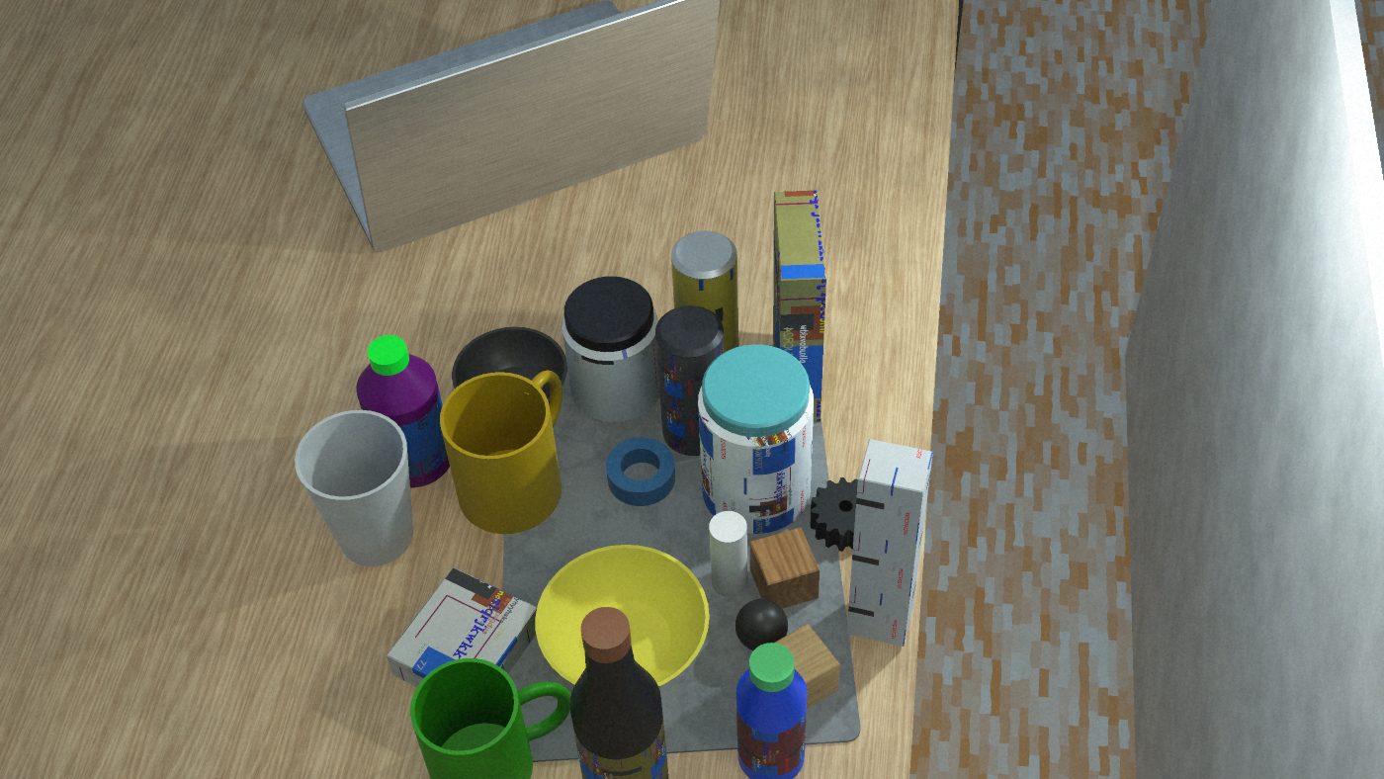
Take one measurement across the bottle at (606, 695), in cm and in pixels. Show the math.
True size ≈ 5.7 cm
Opposite edges: (571, 699), (659, 690)
Size in the image = √((659 - 571)² + (699 - 690)²) = 88 px
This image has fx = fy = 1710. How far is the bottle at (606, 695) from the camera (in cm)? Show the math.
Depth = focal length · true size / size in the image = 1710 · 5.7 / 88 = 110.8 cm
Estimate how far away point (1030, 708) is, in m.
2.106
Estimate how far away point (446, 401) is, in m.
1.324
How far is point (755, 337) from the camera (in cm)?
149.1
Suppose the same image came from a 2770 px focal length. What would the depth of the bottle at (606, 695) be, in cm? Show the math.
Depth = focal length · true size / size in the image = 2770 · 5.7 / 88 = 179.4 cm
